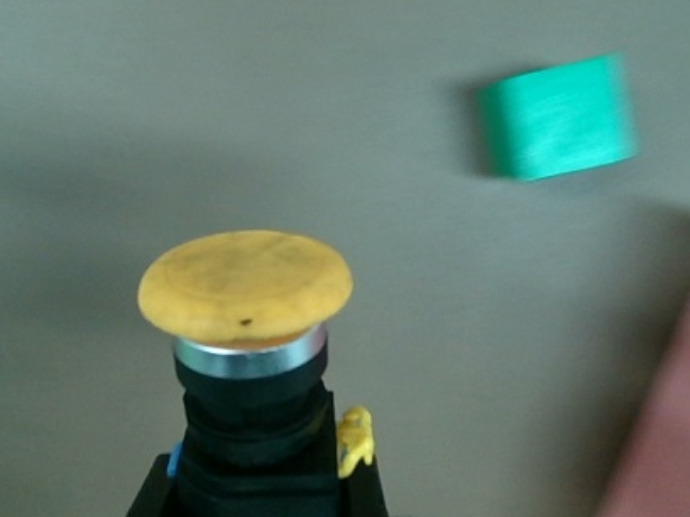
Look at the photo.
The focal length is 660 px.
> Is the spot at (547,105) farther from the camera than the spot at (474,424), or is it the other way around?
spot at (474,424)
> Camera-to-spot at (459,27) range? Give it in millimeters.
339
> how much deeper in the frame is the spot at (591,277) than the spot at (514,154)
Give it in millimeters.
61
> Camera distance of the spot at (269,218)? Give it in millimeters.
348
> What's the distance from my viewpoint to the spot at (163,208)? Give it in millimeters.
343
